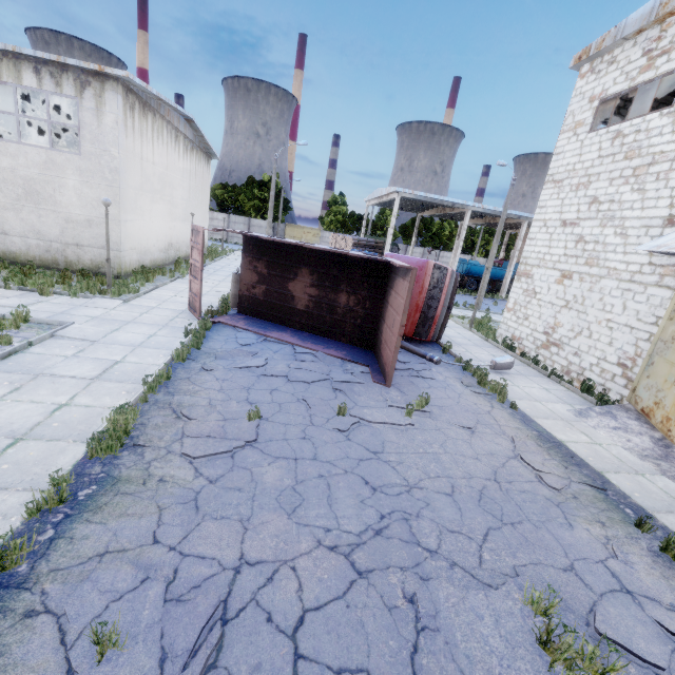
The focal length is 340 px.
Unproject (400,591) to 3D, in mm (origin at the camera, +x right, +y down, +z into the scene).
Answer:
(689, 2785, 3705)

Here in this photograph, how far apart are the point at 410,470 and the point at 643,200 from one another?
35.2 ft

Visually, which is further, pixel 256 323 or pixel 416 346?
pixel 416 346

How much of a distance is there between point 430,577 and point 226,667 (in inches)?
90.2

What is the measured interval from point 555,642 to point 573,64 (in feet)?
57.9

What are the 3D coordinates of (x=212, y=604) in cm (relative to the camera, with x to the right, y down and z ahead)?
(-118, 253, 319)

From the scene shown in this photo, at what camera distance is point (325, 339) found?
11.5 m

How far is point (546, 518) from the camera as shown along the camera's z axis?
5160mm

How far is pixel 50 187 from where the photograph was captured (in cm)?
1398

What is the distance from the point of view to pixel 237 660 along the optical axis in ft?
9.48

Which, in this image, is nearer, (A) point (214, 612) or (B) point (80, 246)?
(A) point (214, 612)

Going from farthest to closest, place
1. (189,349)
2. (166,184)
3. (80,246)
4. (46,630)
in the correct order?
1. (166,184)
2. (80,246)
3. (189,349)
4. (46,630)

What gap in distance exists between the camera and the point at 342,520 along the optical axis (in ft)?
14.7

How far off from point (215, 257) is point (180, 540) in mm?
27040

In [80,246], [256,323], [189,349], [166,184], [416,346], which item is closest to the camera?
[189,349]

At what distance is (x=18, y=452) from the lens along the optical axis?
469 cm

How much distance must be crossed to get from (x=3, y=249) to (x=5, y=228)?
916mm

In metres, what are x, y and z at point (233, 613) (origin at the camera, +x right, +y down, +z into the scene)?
(-0.99, 2.64, 3.23)

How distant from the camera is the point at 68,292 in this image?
11.8 metres

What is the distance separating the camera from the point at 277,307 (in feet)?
39.9

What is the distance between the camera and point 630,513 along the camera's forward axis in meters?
5.60

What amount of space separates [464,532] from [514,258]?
3456 cm

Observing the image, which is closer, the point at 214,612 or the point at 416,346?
the point at 214,612
